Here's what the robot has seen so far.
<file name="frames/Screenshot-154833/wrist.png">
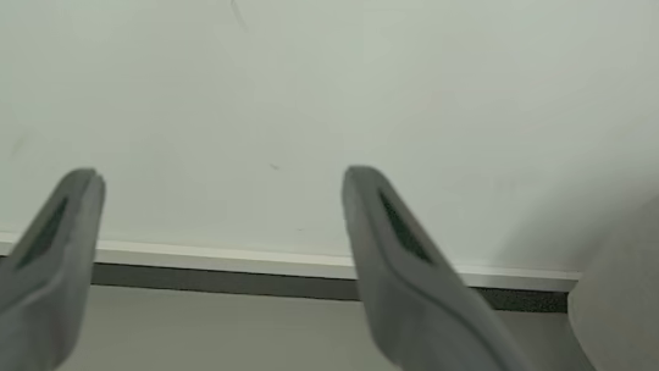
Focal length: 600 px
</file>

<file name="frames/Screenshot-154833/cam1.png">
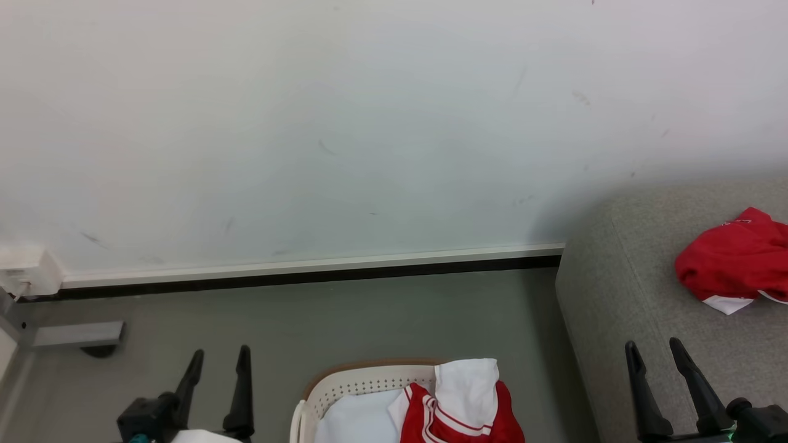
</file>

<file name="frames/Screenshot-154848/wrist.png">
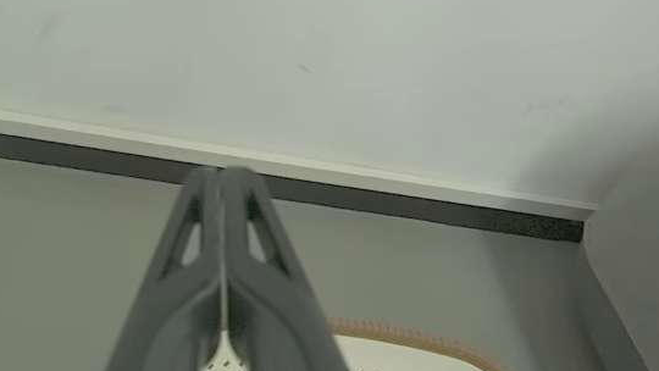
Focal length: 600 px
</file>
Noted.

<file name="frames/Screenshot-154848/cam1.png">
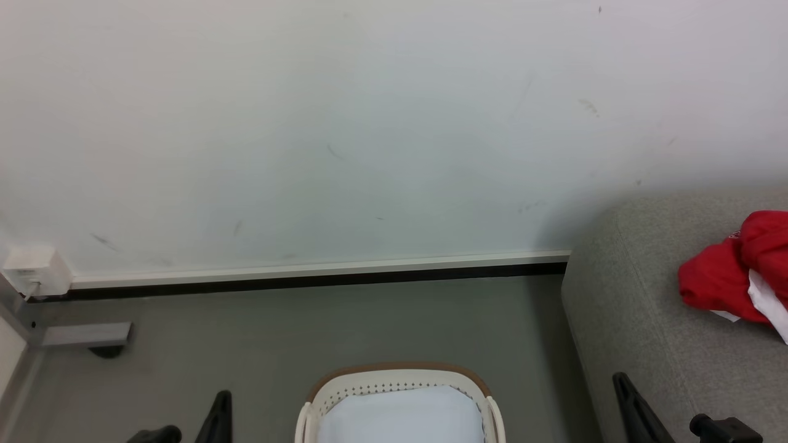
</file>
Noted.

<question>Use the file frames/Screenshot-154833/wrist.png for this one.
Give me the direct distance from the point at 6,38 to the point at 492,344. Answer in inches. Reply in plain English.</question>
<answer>~21.8 inches</answer>
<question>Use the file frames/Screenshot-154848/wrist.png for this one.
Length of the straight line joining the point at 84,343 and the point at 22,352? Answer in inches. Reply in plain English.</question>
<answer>Straight line: 2.3 inches.</answer>
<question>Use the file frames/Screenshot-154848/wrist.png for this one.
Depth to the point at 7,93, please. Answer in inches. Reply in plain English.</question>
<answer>About 24.0 inches.</answer>
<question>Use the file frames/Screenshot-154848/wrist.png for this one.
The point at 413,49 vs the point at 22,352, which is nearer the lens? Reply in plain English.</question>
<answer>Going with the point at 22,352.</answer>
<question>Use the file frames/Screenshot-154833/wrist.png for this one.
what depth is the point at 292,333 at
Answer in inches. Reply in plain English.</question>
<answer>I'd estimate 29.2 inches.</answer>
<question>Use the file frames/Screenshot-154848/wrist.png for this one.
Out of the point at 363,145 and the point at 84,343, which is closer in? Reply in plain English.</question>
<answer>It looks like the point at 84,343 is nearer.</answer>
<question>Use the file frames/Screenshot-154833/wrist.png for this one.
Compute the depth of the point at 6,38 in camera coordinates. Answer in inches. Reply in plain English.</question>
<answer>Maybe 19.8 inches.</answer>
